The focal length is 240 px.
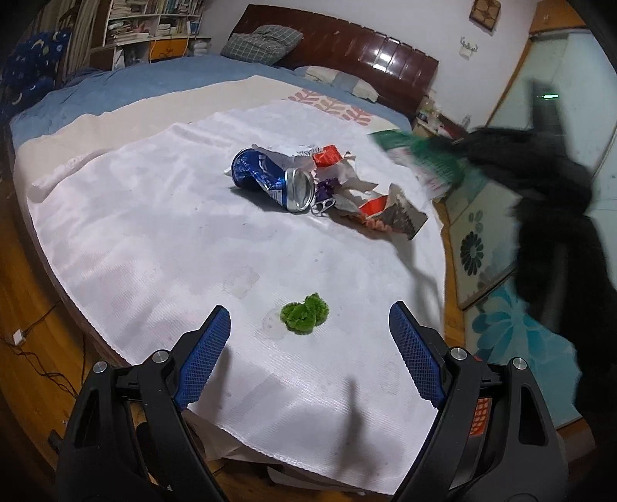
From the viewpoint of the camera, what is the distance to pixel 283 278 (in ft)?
0.61

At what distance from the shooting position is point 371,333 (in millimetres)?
188

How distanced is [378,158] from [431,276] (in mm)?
335

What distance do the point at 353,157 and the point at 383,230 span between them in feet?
0.34

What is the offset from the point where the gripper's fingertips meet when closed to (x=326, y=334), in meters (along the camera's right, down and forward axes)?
(0.013, 0.029, 0.037)

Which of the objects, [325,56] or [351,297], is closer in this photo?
[351,297]

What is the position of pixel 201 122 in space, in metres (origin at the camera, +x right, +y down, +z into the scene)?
(-0.228, -0.268, 0.421)

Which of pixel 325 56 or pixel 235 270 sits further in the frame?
pixel 325 56

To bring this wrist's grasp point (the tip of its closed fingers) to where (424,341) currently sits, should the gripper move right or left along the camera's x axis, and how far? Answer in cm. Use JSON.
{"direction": "right", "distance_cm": 4.5}

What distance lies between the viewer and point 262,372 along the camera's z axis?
0.429ft

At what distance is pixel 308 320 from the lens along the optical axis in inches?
6.32

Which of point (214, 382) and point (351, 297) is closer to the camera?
point (214, 382)

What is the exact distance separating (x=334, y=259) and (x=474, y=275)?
1136mm

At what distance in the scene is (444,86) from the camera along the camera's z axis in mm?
1371

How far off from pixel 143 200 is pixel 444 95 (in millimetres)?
2147

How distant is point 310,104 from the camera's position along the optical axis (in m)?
0.80

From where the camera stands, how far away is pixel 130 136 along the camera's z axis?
0.32m

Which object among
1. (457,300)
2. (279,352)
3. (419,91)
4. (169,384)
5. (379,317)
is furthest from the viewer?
(419,91)

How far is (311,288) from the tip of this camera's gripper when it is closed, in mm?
60

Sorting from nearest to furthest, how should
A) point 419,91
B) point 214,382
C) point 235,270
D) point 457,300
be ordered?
1. point 214,382
2. point 235,270
3. point 457,300
4. point 419,91

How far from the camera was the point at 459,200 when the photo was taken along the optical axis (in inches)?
59.37

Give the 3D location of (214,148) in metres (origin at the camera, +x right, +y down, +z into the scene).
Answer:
(-0.160, -0.169, 0.359)

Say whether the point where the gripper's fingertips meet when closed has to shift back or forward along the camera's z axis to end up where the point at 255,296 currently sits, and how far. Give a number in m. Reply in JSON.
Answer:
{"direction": "forward", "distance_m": 0.034}

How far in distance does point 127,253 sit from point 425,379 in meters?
0.21

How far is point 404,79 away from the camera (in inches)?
54.50

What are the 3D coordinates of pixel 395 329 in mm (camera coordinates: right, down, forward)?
(42, 39, 104)

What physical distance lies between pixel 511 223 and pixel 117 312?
1.35m
